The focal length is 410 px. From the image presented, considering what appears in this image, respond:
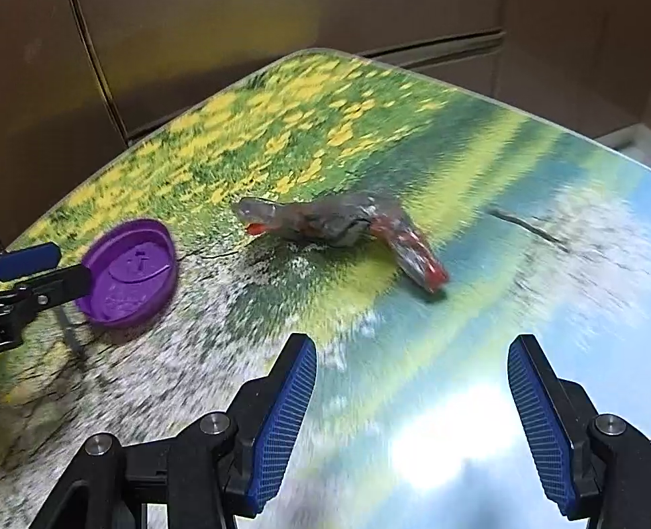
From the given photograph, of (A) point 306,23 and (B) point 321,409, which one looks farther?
(A) point 306,23

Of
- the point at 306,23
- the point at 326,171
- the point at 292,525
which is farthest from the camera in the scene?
the point at 306,23

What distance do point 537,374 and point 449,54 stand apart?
23.00 inches

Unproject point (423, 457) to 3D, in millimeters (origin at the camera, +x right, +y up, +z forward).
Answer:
(41, -89, 172)

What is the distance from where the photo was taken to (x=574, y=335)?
191 mm

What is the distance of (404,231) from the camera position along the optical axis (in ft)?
0.732

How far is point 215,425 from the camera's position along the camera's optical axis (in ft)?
0.268

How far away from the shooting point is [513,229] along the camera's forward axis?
9.59 inches

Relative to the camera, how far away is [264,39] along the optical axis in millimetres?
446

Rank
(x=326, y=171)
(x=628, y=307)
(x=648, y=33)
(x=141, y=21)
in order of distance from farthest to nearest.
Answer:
1. (x=648, y=33)
2. (x=141, y=21)
3. (x=326, y=171)
4. (x=628, y=307)

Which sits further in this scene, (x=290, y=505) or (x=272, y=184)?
(x=272, y=184)

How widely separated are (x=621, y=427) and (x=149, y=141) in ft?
1.448

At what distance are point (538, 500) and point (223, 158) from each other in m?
0.334

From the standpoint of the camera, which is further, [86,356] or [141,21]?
[141,21]

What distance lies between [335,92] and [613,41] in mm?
693

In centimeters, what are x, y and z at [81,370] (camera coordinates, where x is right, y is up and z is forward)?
(-16.4, -7.0, 23.3)

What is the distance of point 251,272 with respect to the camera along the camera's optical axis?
25.9 cm

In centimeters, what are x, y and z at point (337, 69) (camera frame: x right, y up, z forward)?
(0.7, 21.2, 42.0)

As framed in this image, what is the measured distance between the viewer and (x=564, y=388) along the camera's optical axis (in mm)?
81

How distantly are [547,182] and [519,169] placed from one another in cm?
2.3

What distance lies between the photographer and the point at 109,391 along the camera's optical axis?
22.1 centimetres

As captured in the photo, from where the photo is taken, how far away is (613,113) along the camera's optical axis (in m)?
0.795

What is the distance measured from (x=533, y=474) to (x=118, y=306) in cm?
26.2
